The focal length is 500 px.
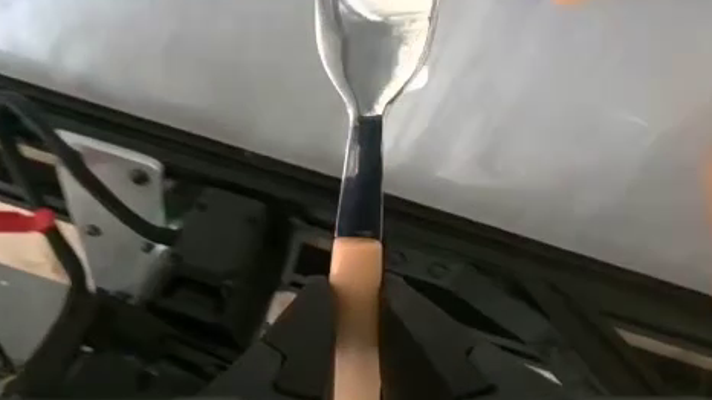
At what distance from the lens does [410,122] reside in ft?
0.639

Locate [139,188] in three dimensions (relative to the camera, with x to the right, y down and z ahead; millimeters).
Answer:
(-98, -5, 215)

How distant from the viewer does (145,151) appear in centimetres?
20.7

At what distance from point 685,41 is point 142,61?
18.7cm

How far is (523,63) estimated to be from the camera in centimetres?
17.1

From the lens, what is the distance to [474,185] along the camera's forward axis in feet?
0.700

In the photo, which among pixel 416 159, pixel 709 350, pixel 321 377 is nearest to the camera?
pixel 321 377

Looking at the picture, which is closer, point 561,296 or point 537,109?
point 537,109

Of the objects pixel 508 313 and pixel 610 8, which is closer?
pixel 610 8

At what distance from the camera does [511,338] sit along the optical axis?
24.1cm

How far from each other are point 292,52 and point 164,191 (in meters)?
0.087

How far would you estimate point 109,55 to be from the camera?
0.192 metres

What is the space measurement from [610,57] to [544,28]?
2.4cm

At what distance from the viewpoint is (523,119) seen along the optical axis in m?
0.187

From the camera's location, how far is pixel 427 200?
225 millimetres

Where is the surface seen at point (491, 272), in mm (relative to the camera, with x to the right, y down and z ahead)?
(59, 32, 226)

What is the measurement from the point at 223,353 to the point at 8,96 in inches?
5.73
